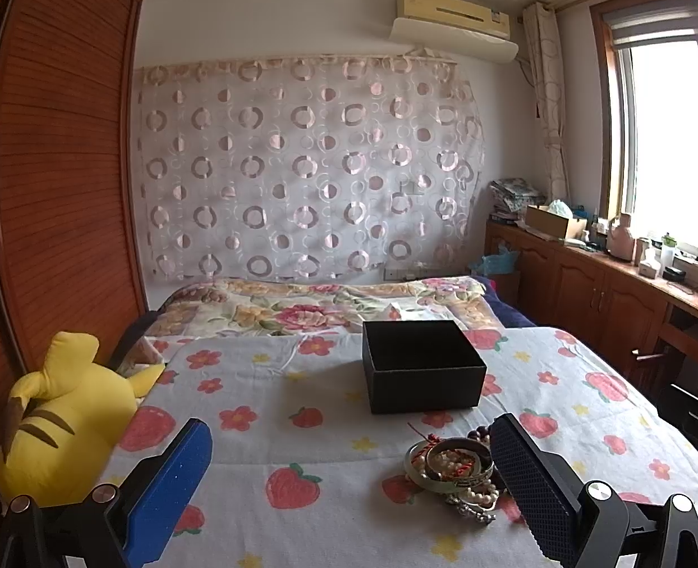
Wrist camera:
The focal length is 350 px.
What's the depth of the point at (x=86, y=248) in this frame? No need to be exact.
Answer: 0.8 meters
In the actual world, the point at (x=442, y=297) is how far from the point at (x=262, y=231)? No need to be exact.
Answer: 1.2 meters
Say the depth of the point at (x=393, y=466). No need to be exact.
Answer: 0.3 meters
